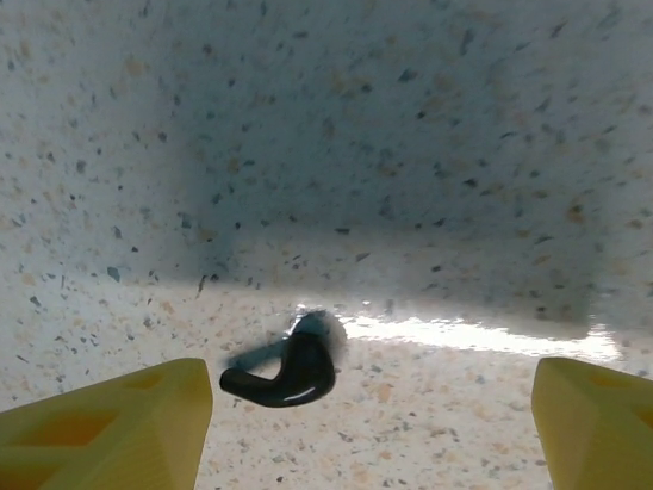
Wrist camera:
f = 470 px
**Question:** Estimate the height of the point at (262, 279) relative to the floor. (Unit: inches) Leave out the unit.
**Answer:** 0.0

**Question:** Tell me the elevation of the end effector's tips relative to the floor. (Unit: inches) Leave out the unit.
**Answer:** 0.9

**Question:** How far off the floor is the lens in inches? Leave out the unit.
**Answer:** 4.0

